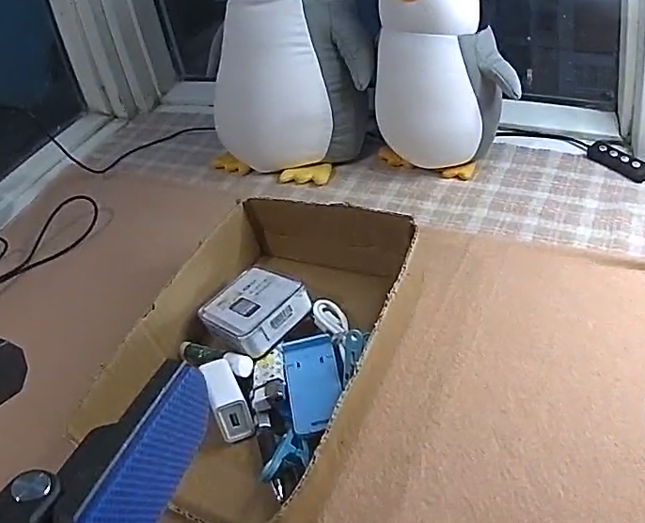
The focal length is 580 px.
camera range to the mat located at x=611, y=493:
11.7in.
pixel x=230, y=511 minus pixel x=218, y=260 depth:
-5.3in.
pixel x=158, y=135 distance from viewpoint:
30.8in.
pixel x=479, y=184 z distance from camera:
21.6in.
